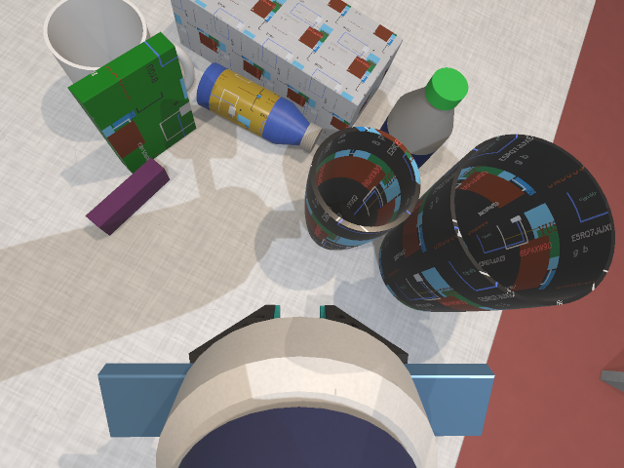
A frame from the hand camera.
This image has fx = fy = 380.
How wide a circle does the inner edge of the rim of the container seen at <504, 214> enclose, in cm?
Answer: 11.6
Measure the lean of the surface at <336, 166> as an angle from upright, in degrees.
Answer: 6
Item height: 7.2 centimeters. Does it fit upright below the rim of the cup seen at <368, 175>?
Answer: yes
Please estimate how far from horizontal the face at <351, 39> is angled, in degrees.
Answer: 0
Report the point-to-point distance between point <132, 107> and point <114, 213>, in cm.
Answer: 10.0
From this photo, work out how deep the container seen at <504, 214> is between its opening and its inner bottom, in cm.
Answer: 17.0
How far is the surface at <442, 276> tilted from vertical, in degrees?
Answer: 2
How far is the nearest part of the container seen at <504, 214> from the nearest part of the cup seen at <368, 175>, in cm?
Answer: 0.6
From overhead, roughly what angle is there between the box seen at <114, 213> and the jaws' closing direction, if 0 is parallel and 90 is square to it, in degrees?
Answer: 51
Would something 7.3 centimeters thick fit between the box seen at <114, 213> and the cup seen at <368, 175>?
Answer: yes
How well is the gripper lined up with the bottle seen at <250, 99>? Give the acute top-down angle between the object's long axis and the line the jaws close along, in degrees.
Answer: 26
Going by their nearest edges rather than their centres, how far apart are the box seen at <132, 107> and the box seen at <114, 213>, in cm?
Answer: 1.2
